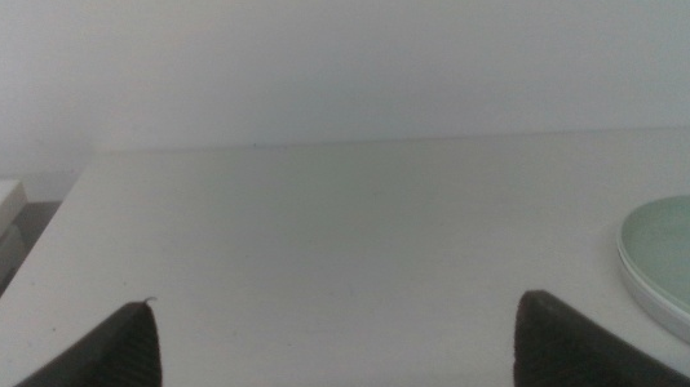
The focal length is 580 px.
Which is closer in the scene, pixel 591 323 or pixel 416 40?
pixel 591 323

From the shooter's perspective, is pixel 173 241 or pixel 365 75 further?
pixel 365 75

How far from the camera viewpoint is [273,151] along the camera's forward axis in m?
0.628

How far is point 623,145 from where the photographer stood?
2.069ft

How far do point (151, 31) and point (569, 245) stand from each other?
426mm

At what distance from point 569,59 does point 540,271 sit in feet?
0.927

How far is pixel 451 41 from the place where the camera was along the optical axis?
0.597 metres

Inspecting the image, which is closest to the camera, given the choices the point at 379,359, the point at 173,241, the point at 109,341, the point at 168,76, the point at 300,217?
the point at 109,341

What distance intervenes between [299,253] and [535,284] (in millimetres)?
175

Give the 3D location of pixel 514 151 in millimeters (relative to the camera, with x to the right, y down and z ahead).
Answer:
(177, -44, 621)

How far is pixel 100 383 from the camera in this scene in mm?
90

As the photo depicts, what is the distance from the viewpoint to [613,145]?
2.070 feet

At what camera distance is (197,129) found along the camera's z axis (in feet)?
2.036

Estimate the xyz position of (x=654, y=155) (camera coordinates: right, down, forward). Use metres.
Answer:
(0.311, -0.039, 0.608)

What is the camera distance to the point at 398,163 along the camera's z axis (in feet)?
1.967

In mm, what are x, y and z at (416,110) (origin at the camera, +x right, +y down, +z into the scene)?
(77, -89, 631)

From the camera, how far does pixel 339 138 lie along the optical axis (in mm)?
640

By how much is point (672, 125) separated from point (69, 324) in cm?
63.7

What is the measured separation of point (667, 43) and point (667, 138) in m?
0.100

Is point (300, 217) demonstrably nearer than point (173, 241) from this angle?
No

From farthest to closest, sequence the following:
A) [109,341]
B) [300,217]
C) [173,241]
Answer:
[300,217]
[173,241]
[109,341]

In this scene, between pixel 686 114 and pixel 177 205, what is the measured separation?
0.553 m

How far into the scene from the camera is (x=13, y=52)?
56.3 centimetres
